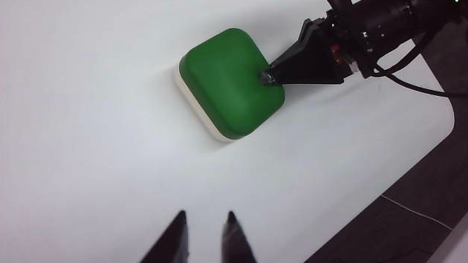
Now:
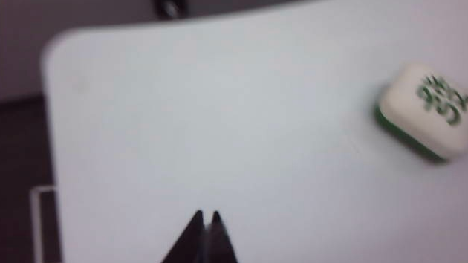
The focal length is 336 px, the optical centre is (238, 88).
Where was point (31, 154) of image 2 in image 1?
out of view
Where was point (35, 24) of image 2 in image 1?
out of view
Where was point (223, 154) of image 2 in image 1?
[56, 129]
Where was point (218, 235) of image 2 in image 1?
on the gripper
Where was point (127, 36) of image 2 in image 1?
out of view
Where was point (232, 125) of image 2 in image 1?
[67, 91]
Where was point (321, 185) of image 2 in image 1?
[180, 147]
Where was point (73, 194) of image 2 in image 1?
out of view
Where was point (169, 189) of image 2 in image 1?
out of view
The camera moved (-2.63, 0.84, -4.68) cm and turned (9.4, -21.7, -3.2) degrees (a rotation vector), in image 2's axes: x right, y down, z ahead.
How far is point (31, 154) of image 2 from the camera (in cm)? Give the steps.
Match in image 1: out of view, so can't triangulate
Estimated depth ≈ 105.8 cm
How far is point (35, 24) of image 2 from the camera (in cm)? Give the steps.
Match in image 1: out of view, so can't triangulate
Estimated depth ≈ 80.9 cm
